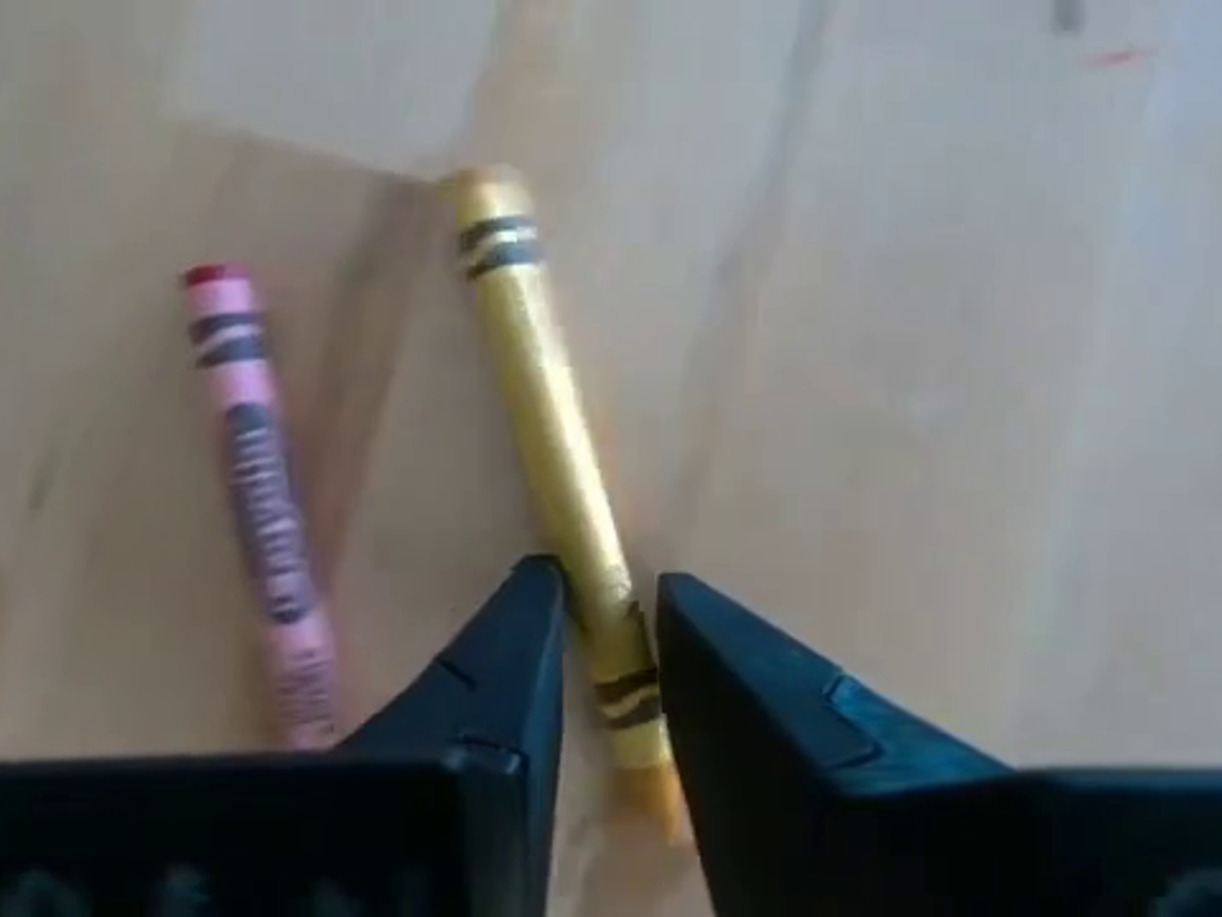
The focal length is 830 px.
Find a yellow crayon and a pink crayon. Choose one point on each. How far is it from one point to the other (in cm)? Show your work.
Yellow crayon: pixel (500, 258), depth: about 10.4 cm
Pink crayon: pixel (227, 334), depth: about 10.3 cm
Gap in the image plane: about 3.5 cm
Depth gap = 10.4 - 10.3 = 0.1 cm
Distance = sqrt(gap in the image plane^2 + depth gap^2) = sqrt(3.5^2 + 0.1^2) = 3.5 cm
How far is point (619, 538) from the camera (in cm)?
10.9
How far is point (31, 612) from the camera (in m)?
0.110
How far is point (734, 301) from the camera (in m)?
0.108
